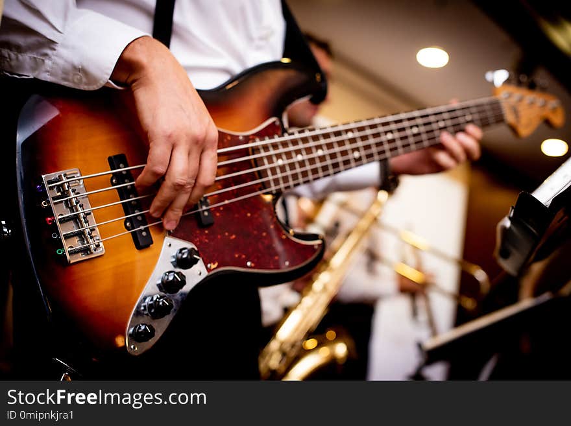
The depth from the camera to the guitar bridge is twenty inches.
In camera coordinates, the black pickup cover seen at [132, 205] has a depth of twenty-one inches.
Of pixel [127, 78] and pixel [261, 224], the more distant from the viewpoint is pixel [261, 224].
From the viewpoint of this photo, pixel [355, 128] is twenty-eight inches away.
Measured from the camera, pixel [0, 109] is twenty-one inches away.
